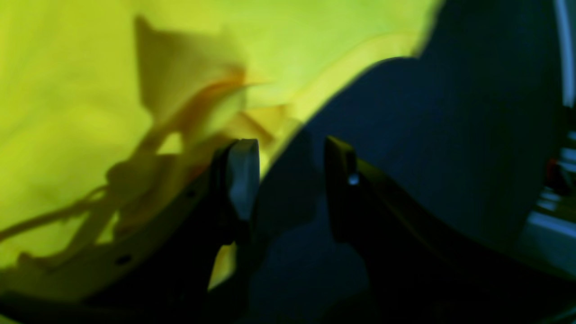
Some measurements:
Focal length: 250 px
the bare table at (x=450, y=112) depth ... 0.23 m
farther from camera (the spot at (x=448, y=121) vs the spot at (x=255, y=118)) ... the spot at (x=448, y=121)
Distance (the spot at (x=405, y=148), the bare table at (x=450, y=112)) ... 0.07 m
